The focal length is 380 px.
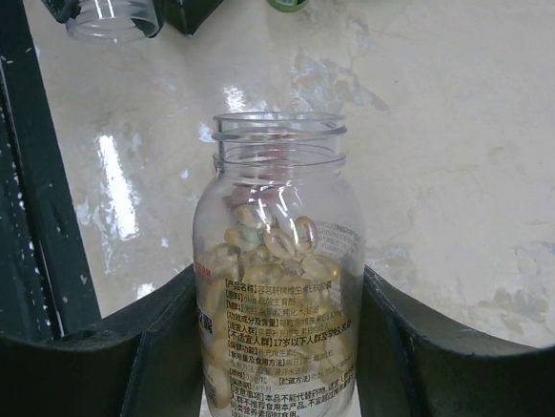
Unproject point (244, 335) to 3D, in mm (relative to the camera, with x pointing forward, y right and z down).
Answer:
(91, -8, 31)

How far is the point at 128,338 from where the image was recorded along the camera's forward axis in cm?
7.0

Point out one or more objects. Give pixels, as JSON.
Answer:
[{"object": "clear uncapped plastic bottle", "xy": [277, 271]}]

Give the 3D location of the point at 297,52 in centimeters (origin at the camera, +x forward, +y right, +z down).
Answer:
(41.9, 2.2, -17.2)

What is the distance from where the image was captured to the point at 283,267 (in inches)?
3.42

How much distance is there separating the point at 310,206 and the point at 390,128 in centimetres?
34.8

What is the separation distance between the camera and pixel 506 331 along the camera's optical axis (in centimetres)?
36.2

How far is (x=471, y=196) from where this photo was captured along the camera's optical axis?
0.40m

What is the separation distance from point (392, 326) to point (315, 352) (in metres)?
0.02

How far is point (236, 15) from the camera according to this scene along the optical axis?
0.42 m

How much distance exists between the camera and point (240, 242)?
8.7cm

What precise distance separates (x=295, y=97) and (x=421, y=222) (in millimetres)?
186

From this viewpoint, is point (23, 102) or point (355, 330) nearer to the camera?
point (355, 330)

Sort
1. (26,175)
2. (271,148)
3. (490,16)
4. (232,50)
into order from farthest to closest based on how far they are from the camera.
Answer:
(490,16), (232,50), (26,175), (271,148)

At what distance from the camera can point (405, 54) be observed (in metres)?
0.43

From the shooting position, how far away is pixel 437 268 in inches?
14.63

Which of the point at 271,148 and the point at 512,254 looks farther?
the point at 512,254

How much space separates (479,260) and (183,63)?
1.216 ft
